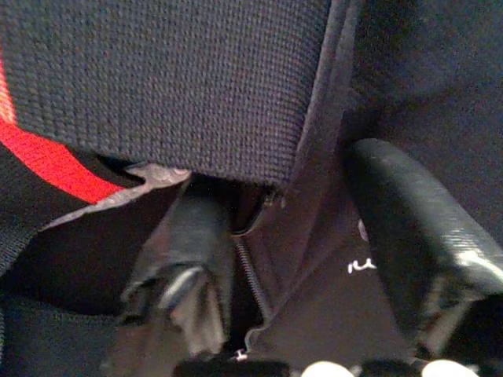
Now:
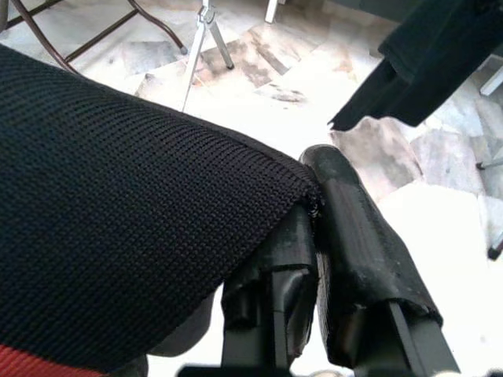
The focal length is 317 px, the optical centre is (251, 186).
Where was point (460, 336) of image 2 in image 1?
out of view
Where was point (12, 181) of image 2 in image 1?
out of view
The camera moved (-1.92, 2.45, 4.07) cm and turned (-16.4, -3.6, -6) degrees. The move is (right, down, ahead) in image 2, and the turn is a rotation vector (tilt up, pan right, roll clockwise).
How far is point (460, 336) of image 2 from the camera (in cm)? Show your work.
Match in image 1: out of view, so can't triangulate
Estimated depth ≈ 76.4 cm
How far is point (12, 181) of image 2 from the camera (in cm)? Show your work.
Match in image 1: out of view, so can't triangulate
Estimated depth ≈ 5.5 cm
